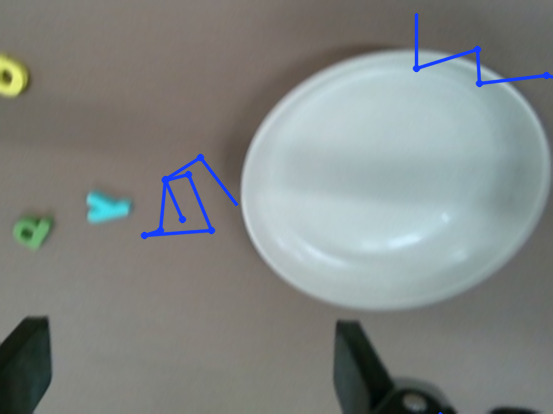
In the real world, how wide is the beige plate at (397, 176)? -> 7.8 in.
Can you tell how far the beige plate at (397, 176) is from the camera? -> 13.3 in.
